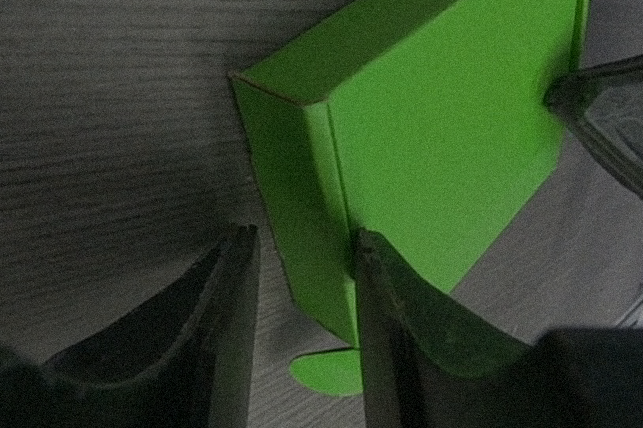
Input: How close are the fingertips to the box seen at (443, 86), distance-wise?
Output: 2.1 inches away.
